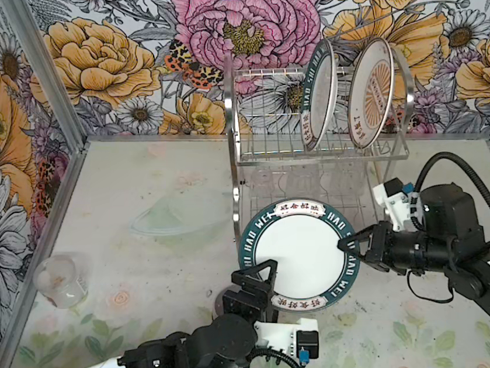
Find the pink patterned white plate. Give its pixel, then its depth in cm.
(368, 109), 85.9 cm
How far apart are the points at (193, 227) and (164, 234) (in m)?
0.067
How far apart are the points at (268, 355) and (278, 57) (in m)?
0.730
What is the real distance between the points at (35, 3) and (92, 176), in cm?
42.5
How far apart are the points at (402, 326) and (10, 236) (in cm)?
85.6
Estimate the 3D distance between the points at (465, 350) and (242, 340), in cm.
55.2
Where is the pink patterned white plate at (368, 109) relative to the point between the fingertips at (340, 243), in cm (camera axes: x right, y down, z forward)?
7.1, -24.3, 10.5
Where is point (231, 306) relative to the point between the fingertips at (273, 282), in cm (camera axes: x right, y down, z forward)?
-6.0, 1.5, -8.4
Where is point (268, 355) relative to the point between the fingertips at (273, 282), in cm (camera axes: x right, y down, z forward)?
-0.6, 7.2, -11.6
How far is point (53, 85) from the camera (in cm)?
111.8
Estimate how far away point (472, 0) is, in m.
0.991
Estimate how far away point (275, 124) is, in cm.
126.6
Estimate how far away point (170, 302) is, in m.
0.934
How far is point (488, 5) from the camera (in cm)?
100.1
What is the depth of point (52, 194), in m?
1.165
